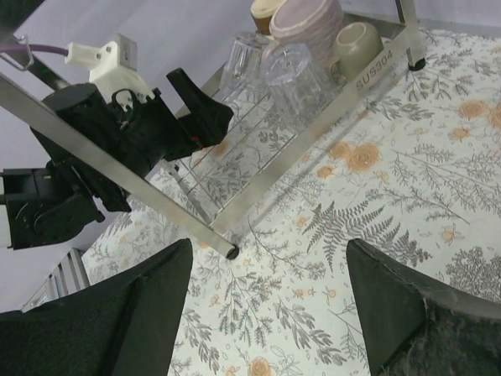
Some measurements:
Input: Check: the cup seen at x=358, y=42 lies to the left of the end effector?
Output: No
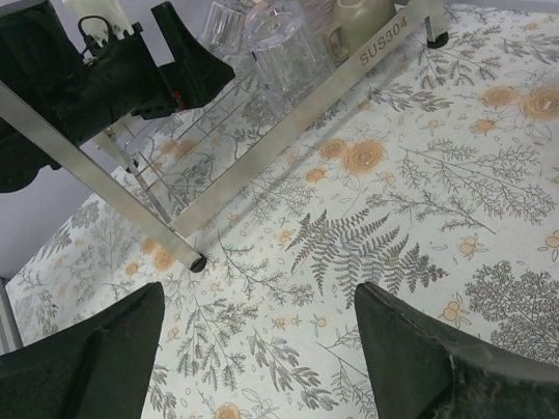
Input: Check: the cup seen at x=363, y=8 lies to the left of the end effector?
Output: No
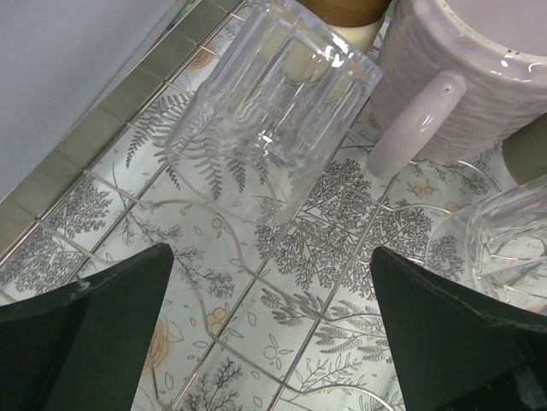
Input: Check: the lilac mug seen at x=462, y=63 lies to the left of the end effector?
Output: No
